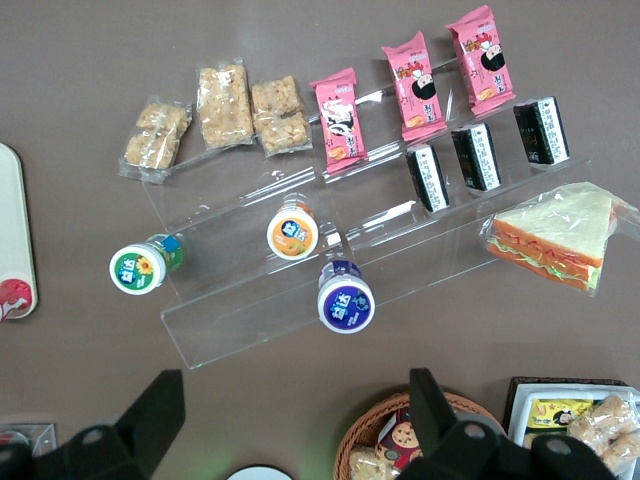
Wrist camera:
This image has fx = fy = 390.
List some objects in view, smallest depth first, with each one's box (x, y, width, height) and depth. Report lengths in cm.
small white bottle: [317, 259, 58, 75], 36.7 cm
wrapped sandwich: [482, 182, 158, 113], 37.9 cm
small white bottle: [267, 193, 52, 67], 41.3 cm
black snack package: [452, 123, 49, 68], 42.6 cm
black snack package: [406, 144, 43, 69], 42.7 cm
black snack package: [514, 97, 56, 68], 43.8 cm
pink snack package: [447, 5, 68, 111], 47.8 cm
pink snack package: [382, 32, 65, 109], 47.9 cm
pink snack package: [311, 68, 56, 106], 49.6 cm
clear acrylic display stand: [144, 60, 445, 308], 56.2 cm
white tray: [0, 144, 37, 174], 58.1 cm
white tray: [508, 384, 132, 96], 62.3 cm
brown wicker basket: [334, 392, 165, 88], 62.4 cm
clear plastic box: [0, 423, 57, 34], 63.4 cm

